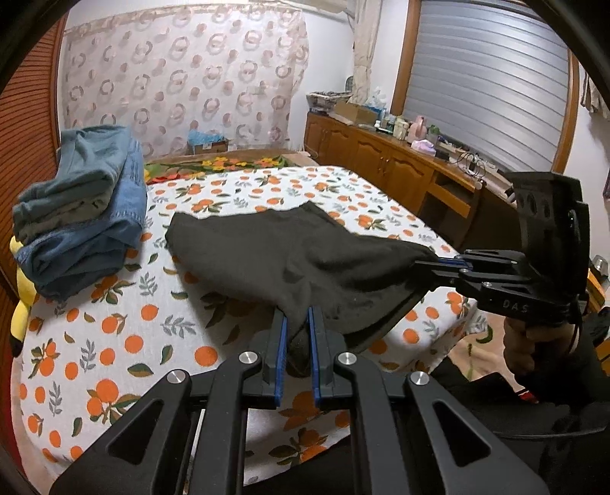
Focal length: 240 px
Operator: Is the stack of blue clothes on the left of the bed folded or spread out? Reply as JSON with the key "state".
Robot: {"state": "folded"}
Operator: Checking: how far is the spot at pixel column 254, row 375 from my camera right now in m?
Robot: 0.07
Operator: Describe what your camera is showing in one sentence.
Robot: A gripper is held over a dark garment on a bed with a fruit-patterned cover, in a bedroom with a long wooden cabinet along one side.
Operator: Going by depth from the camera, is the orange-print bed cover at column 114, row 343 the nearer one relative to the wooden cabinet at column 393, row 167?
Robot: yes
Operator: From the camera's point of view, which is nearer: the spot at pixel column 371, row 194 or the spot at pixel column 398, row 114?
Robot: spot at pixel column 371, row 194
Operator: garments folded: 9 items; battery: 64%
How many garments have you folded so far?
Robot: 9 items
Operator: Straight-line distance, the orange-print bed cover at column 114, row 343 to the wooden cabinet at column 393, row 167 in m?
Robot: 1.62
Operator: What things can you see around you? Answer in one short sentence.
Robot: I can see a bed, a stack of clothes, a dark garment, a wooden cabinet, a curtain, window blinds and a hand holding a gripper device.
